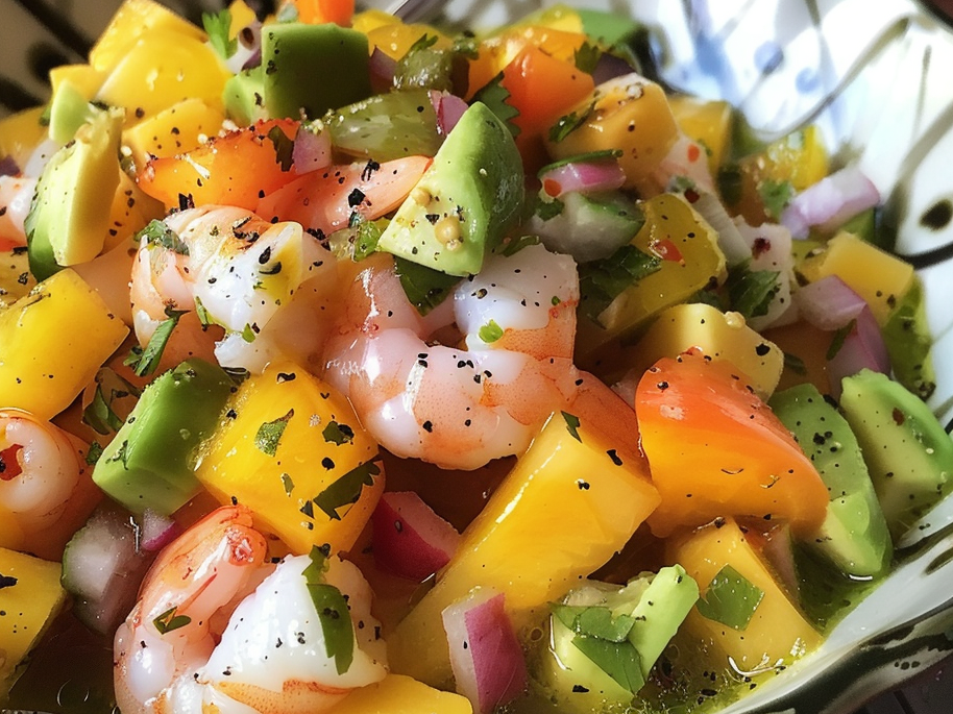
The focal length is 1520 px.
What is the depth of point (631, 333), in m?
0.28
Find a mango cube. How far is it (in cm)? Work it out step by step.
Pixel: (294, 460)
Edges: (235, 394), (361, 531)
Apparent size = √((361 - 235)² + (531 - 394)²) = 186 px
Real size ≈ 3.0 cm
Depth = focal length × real size / apparent size = 1520 × 3.0 / 186 = 24.5 cm
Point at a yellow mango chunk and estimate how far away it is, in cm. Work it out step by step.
Pixel: (521, 542)
Edges: (393, 668), (617, 454)
Apparent size = √((617 - 393)² + (668 - 454)²) = 310 px
Real size ≈ 5.0 cm
Depth = focal length × real size / apparent size = 1520 × 5.0 / 310 = 24.5 cm
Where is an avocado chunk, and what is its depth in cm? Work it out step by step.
Pixel: (842, 481)
Edges: (800, 385), (874, 576)
Apparent size = √((874 - 800)² + (576 - 385)²) = 205 px
Real size ≈ 3.6 cm
Depth = focal length × real size / apparent size = 1520 × 3.6 / 205 = 26.7 cm
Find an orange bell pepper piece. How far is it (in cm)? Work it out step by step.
Pixel: (721, 450)
Edges: (641, 378), (814, 530)
Apparent size = √((814 - 641)² + (530 - 378)²) = 230 px
Real size ≈ 3.8 cm
Depth = focal length × real size / apparent size = 1520 × 3.8 / 230 = 25.1 cm
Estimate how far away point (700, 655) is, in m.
0.25
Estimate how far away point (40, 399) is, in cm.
26.5
